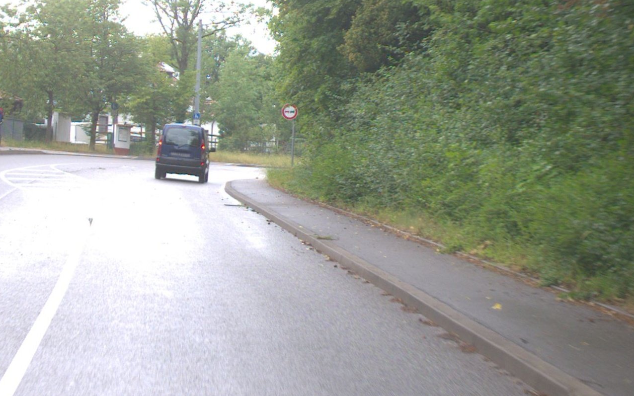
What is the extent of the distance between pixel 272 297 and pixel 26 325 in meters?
3.29

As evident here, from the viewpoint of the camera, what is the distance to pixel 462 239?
21157 millimetres

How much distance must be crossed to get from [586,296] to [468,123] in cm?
1240

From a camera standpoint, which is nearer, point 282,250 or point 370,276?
point 370,276

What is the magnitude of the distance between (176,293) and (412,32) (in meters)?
21.9

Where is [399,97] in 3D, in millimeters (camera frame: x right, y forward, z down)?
(1592, 32920, -1933)

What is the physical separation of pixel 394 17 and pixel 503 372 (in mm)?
25966

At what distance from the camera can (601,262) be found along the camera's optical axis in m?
15.7

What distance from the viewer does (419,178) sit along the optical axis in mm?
26907

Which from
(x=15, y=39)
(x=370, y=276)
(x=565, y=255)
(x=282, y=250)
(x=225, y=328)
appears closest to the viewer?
(x=225, y=328)

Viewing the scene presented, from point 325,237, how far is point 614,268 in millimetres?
8293

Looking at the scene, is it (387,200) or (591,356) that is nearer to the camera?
(591,356)

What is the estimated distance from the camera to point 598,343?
11.8 metres

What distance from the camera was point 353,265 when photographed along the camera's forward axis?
1954 cm

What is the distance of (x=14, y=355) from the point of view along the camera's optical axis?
36.8 ft

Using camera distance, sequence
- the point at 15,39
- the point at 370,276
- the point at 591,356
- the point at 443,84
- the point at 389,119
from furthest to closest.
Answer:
the point at 15,39 > the point at 389,119 > the point at 443,84 > the point at 370,276 > the point at 591,356

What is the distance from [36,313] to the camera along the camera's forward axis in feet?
44.6

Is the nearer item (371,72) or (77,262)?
(77,262)

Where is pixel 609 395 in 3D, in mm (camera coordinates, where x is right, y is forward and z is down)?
(1617, 9510, 1082)

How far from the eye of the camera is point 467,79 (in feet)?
91.2

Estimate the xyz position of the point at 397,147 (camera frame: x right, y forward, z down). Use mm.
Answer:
(1467, 30971, -911)

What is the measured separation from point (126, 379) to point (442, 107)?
18.4m

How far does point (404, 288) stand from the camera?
16349 millimetres
